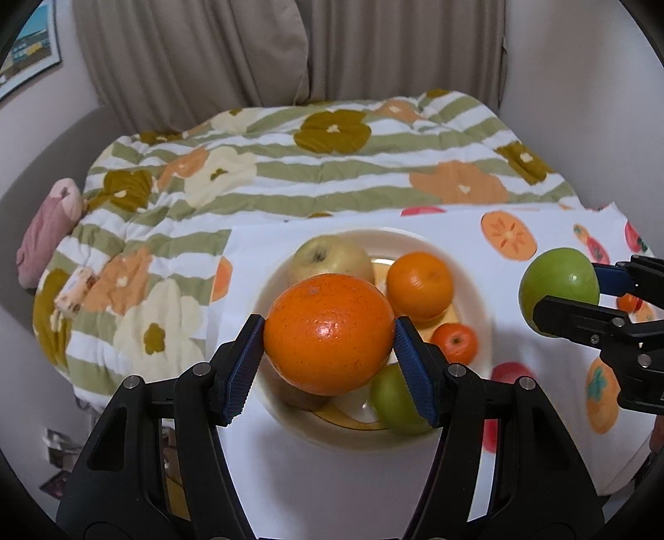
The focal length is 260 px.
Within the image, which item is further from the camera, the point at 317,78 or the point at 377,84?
the point at 377,84

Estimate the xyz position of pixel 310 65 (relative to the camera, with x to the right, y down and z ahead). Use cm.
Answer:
(-8.3, -80.4, 87.0)

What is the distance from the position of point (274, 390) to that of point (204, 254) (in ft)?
1.552

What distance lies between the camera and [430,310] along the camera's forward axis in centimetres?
17.9

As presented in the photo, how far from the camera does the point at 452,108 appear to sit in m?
0.827

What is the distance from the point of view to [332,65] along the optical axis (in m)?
0.934

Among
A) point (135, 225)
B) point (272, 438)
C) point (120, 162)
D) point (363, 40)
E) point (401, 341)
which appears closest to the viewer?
point (401, 341)

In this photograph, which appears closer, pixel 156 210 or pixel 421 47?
pixel 156 210

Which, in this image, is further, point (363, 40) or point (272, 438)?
point (363, 40)

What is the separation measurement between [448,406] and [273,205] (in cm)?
61.0

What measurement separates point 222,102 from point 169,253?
819mm

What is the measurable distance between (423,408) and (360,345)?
35 mm

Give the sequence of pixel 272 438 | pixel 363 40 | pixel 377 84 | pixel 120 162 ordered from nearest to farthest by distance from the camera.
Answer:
pixel 272 438 → pixel 120 162 → pixel 363 40 → pixel 377 84

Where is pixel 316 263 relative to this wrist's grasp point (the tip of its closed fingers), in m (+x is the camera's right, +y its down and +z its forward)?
(-0.010, -0.029, 0.050)

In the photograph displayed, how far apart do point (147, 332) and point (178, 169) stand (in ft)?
1.899

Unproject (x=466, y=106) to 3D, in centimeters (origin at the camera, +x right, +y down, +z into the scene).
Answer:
(54.6, -59.3, 79.6)

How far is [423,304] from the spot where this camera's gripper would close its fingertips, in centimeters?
8.4

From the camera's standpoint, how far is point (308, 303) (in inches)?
4.01

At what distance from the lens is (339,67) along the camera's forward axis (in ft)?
3.066

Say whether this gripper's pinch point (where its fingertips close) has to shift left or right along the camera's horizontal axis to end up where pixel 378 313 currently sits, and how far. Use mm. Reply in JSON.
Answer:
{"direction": "right", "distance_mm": 20}

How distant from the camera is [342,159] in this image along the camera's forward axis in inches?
27.41

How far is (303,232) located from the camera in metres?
0.302

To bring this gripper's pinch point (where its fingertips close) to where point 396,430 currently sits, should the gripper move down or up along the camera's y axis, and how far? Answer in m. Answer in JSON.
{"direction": "down", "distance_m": 0.080}

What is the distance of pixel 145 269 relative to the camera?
0.521 m

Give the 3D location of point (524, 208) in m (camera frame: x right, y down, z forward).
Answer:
(0.289, -0.068, 0.295)

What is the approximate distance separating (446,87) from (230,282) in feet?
4.483

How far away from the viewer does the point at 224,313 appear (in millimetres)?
228
